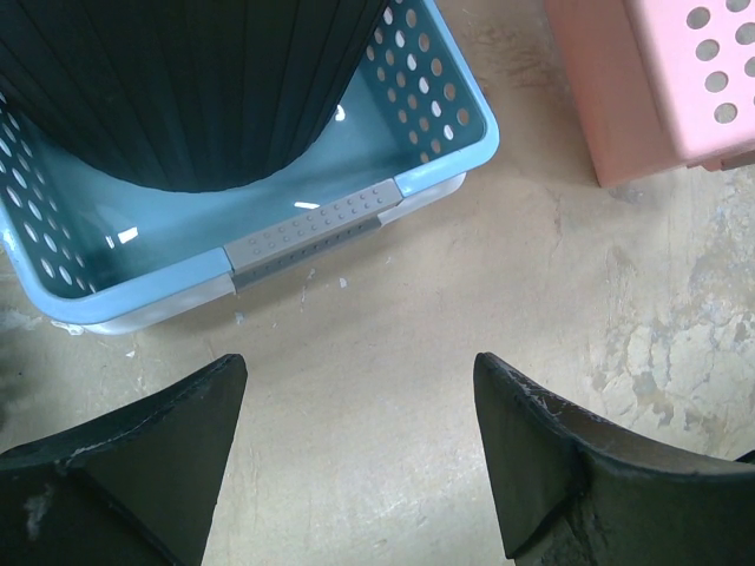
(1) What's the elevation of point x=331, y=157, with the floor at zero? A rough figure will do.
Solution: Measured up from the floor, point x=331, y=157 is at 3 centimeters.
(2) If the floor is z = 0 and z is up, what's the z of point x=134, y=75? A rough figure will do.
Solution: Point x=134, y=75 is 16 centimeters above the floor.
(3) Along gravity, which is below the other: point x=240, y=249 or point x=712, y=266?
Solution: Of point x=240, y=249 and point x=712, y=266, point x=712, y=266 is lower.
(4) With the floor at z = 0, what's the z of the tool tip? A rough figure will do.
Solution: The fingertips are 15 centimeters off the floor.
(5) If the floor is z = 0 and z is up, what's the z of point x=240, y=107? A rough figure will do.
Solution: Point x=240, y=107 is 13 centimeters above the floor.
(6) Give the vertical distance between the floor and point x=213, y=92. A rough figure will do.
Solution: Relative to the floor, the height of point x=213, y=92 is 15 centimeters.
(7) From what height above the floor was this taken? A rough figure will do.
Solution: The lens's height over the floor is 30 centimeters.
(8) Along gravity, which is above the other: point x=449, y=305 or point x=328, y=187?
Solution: Of point x=449, y=305 and point x=328, y=187, point x=328, y=187 is higher.
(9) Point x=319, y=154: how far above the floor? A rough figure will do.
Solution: Point x=319, y=154 is 3 centimeters above the floor.
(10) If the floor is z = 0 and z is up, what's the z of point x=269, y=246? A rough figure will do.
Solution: Measured up from the floor, point x=269, y=246 is at 12 centimeters.
